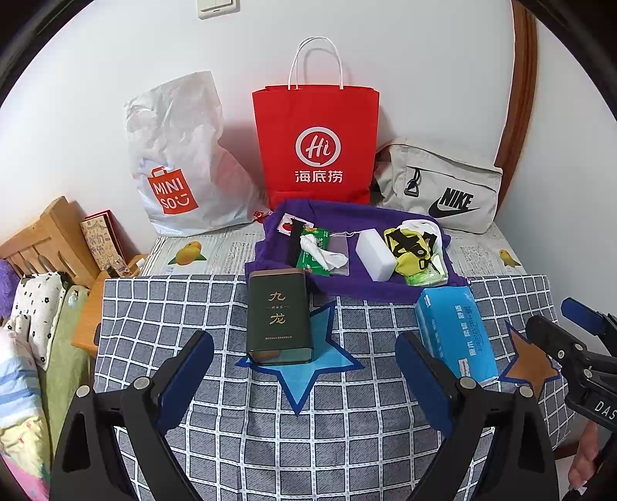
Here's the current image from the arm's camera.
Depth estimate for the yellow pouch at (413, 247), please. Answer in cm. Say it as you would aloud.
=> thirty-six centimetres
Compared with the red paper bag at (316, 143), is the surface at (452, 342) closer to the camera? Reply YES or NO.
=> YES
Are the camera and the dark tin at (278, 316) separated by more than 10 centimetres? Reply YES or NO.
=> YES
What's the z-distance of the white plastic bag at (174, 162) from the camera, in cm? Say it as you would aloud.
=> thirty-two centimetres
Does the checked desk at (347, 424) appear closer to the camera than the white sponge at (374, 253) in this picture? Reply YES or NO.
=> YES
